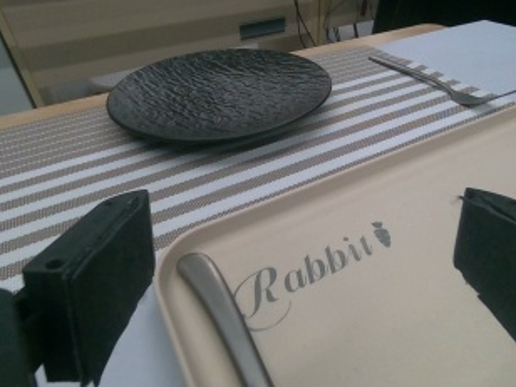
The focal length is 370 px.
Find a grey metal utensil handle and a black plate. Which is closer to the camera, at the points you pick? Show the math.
Grey metal utensil handle: pixel (196, 267), depth ≈ 18.9 cm
Black plate: pixel (211, 96), depth ≈ 35.4 cm
Depths: 18.9 < 35.4
Closer to the camera: grey metal utensil handle
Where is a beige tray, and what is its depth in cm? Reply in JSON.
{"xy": [386, 324], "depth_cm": 16.4}
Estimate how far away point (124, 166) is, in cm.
28.0
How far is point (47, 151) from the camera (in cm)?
30.5
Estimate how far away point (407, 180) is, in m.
0.248
